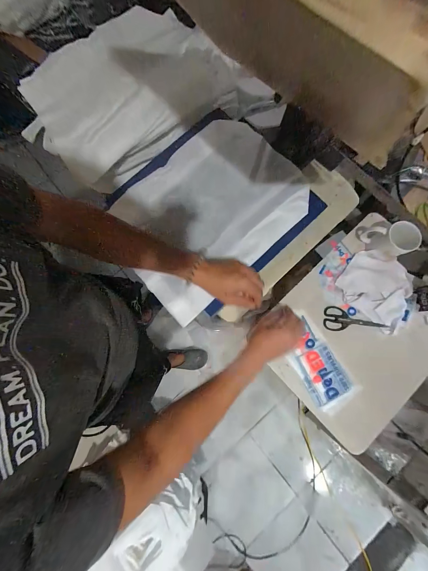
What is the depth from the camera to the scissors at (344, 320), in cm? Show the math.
Opposite edges: (323, 326), (387, 326)
Physical size parallel to the image plane: about 17.0 cm
Apparent size = 387 - 323 = 64 px
Focal length: about 240 px
Distance = focal length * physical size / apparent size = 240 * 17.0 / 64 = 63.8 cm
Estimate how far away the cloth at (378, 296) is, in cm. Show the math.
Opposite edges: (348, 263), (410, 311)
Physical size parallel to the image plane: about 21.2 cm
Apparent size = sqrt((410 - 348)^2 + (311 - 263)^2) = 78 px
Distance = focal length * physical size / apparent size = 240 * 21.2 / 78 = 65.2 cm
